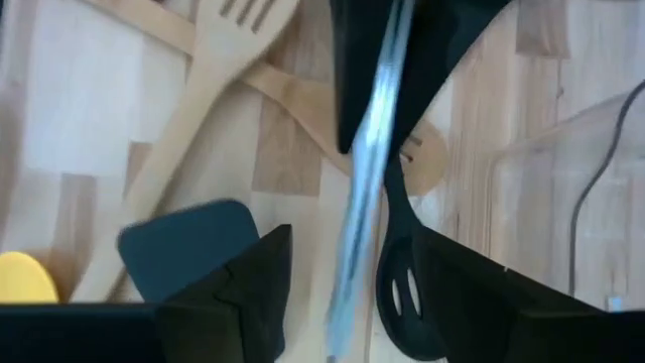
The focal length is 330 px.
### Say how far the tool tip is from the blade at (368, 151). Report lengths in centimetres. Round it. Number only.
3

